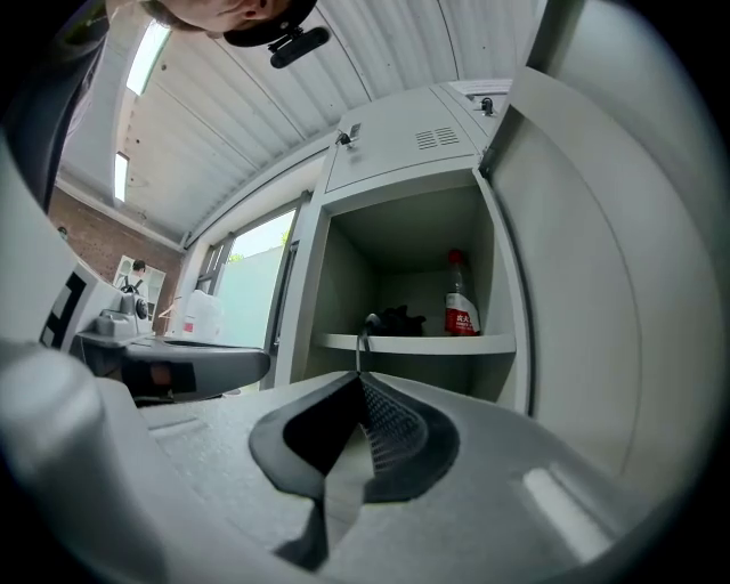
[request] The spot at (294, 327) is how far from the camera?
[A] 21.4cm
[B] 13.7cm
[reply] A
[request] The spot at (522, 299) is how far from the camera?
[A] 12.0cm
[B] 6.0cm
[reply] A
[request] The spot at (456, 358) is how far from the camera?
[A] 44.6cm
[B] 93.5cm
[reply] A
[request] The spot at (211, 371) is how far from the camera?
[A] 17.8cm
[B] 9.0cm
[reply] B
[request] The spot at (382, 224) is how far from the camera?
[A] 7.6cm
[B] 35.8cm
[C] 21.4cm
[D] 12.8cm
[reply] B
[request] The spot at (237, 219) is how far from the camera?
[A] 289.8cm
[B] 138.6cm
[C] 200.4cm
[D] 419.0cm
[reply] C
